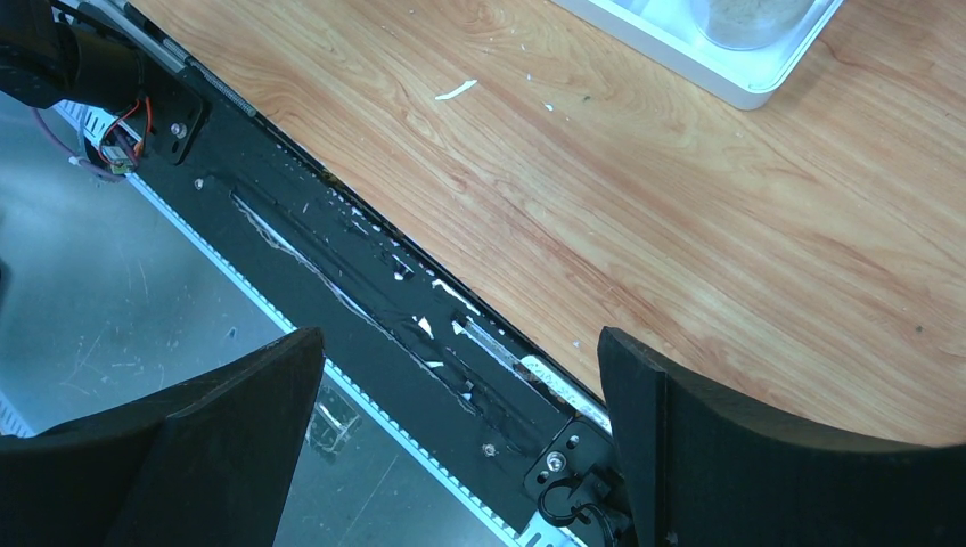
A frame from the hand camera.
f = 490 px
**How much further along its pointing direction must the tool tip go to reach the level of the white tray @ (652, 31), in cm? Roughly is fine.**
Around 20cm forward.

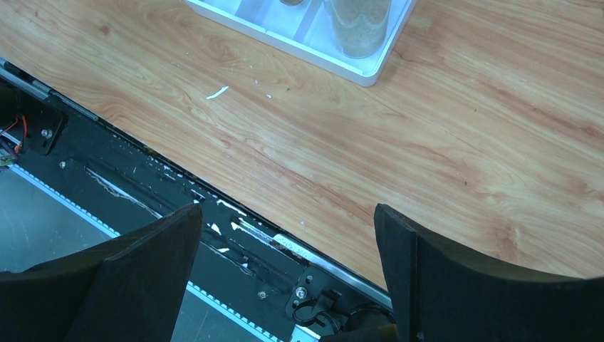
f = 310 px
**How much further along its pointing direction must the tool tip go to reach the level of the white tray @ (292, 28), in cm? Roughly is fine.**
Around 30cm forward.

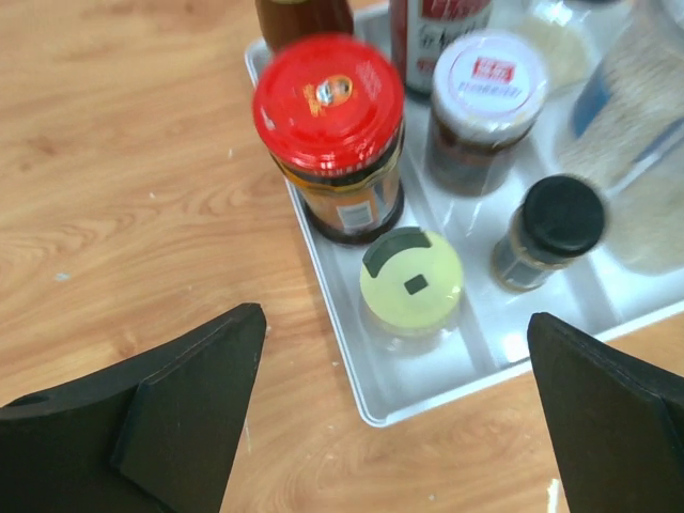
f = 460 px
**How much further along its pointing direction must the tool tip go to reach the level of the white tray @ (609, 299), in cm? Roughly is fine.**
Around 8cm forward.

